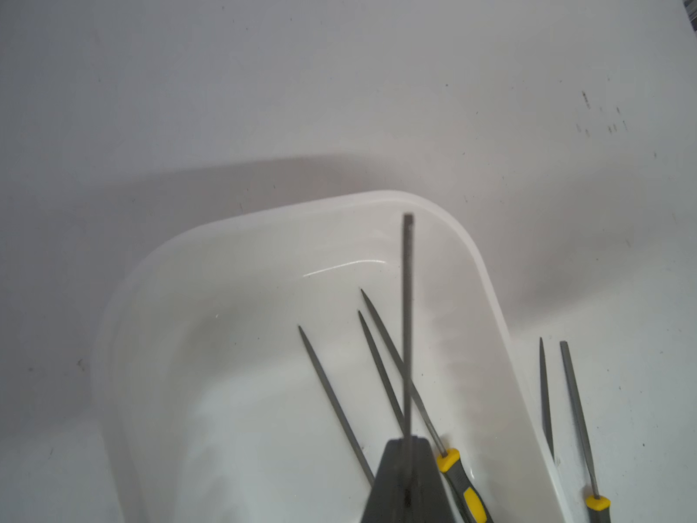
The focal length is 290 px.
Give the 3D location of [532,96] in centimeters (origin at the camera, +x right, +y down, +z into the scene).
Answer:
(19.8, -16.6, 29.7)

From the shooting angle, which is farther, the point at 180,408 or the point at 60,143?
the point at 60,143

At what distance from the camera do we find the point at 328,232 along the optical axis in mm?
185

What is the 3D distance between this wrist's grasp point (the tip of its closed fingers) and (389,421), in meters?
0.110

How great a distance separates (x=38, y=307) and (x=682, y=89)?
0.727 metres

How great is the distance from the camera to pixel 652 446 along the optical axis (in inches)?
9.31

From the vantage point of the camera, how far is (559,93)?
1.013ft

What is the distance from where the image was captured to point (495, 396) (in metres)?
0.170

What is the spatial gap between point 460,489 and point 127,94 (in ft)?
1.052

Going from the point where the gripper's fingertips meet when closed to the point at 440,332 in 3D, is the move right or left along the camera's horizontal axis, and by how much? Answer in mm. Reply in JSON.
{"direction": "right", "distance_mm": 54}

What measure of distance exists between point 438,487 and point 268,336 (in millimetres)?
142

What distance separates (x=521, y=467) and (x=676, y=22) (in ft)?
2.219

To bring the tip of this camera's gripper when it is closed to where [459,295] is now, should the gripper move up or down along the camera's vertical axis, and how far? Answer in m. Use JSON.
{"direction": "up", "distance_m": 0.034}

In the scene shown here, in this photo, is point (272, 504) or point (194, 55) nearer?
point (272, 504)

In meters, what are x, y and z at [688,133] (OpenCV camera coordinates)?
(0.478, -0.172, 0.358)

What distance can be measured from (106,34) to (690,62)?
724 millimetres

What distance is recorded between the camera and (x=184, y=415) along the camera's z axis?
0.557 ft

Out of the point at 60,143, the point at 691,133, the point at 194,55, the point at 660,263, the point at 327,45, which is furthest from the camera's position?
the point at 691,133

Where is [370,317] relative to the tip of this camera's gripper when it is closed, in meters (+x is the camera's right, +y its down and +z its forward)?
(0.004, -0.017, 0.111)

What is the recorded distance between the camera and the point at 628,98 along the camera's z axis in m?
0.340

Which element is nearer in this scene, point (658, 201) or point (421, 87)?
point (421, 87)

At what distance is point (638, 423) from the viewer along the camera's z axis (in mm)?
239

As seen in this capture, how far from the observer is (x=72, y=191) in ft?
0.628

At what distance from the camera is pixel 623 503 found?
8.58 inches

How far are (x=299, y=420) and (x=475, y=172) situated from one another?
0.235 metres

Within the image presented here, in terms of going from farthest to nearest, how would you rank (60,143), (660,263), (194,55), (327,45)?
(660,263) → (327,45) → (194,55) → (60,143)

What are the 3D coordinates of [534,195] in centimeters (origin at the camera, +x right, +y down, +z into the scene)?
(18.3, -6.1, 26.8)
